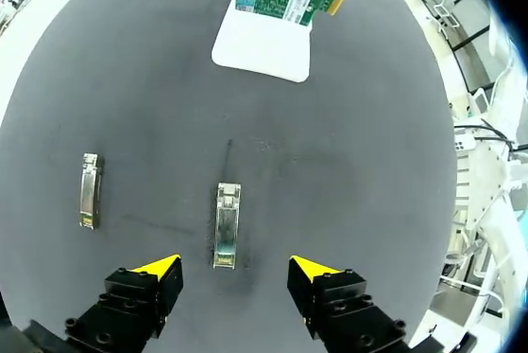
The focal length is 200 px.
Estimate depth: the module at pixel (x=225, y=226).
13cm

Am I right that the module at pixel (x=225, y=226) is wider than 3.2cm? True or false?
false

